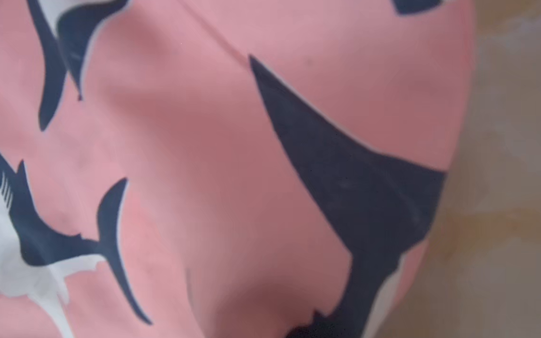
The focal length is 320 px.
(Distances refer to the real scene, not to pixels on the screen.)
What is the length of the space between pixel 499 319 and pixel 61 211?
0.152 meters

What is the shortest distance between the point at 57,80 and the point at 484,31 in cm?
13.5

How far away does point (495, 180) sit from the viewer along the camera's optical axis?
0.079 m

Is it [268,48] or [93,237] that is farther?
[93,237]

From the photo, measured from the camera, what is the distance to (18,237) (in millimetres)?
135

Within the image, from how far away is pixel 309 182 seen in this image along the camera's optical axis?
0.287 feet

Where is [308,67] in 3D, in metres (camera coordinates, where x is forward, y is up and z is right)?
(0.079, 0.023, 0.009)

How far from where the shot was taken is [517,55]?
2.97 inches

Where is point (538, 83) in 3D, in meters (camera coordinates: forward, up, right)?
(0.075, 0.018, 0.060)

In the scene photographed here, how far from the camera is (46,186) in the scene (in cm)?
12.9

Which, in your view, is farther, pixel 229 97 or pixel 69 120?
pixel 69 120

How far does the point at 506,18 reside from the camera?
0.076 metres

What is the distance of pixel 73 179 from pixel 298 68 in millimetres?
97

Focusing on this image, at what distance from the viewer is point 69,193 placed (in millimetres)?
124

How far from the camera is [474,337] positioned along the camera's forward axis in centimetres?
8.4

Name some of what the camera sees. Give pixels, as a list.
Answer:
- fabric (151, 149)
